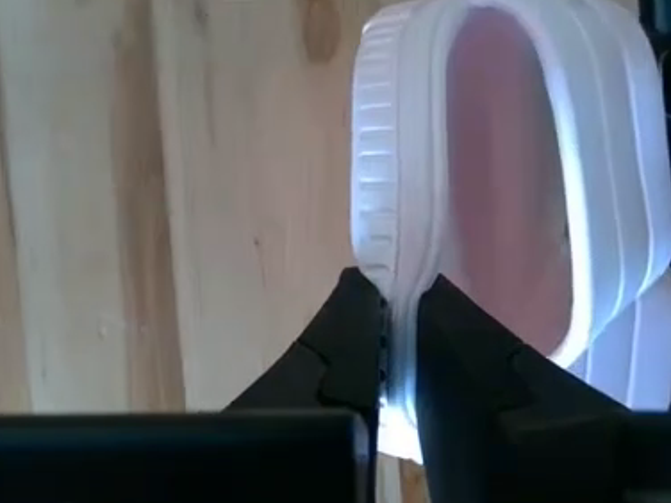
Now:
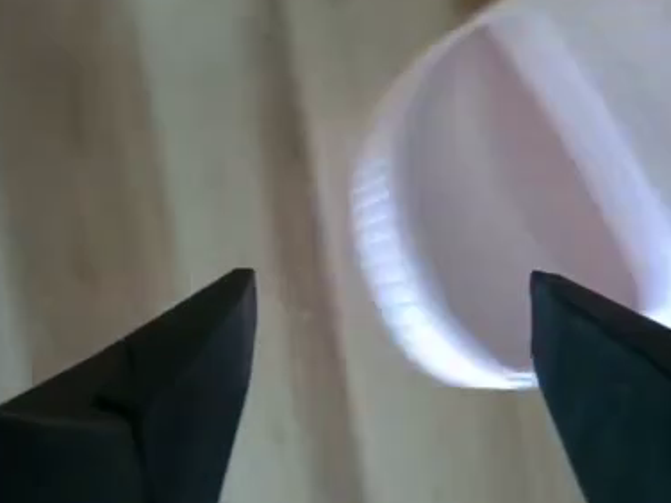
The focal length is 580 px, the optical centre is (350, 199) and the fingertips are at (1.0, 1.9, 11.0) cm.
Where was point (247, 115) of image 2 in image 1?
[100, 127]
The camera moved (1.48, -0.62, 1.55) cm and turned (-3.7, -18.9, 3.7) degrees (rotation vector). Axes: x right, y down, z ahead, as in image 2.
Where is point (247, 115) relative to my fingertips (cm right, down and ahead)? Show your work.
Match in image 1: (100, 127)
Lens distortion: small
With the camera's turn undone = (100, 127) rotated by (3.7, 18.9, -3.7) degrees = (299, 105)
Disparity in x = 299 - 247 = 52 px
Pixels from centre = 299 - 350 = -51 px
Depth = (focal length · move right - pixels from centre · move ahead) / disparity = (580 · 1.48 - (-51) · 1.55) / 52 = (858.4 - (-79.05)) / 52 = 937.45 / 52 = 18.0 cm
Right of the camera = (x - centre x) · depth / focal length = (247 - 350) · 18.0 / 580 = -3.2 cm
Down from the camera = (y - centre y) · depth / focal length = (115 - 199) · 18.0 / 580 = -2.6 cm
Offset = (right, down, depth) - fingertips = (-3.2, -2.6, 18.0) - (1.0, 1.9, 11.0) = (-4.2, -4.5, 7.0) cm
Is that point where the fingertips would close? no
